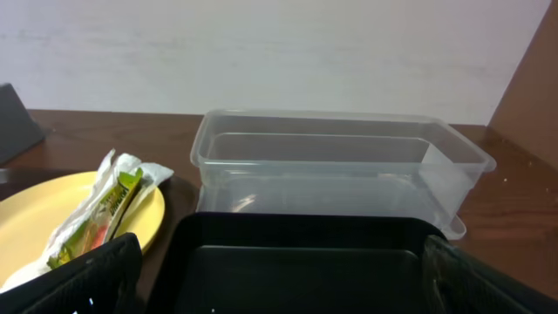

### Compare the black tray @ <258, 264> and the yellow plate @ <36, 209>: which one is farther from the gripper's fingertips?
yellow plate

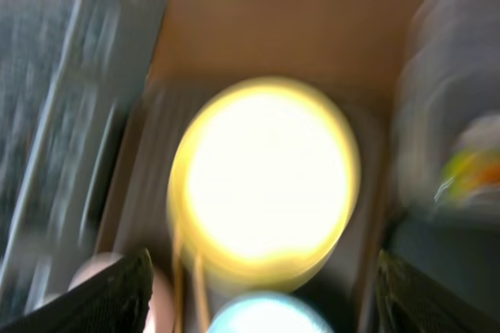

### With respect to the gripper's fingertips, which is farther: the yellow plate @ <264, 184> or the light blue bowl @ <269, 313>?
yellow plate

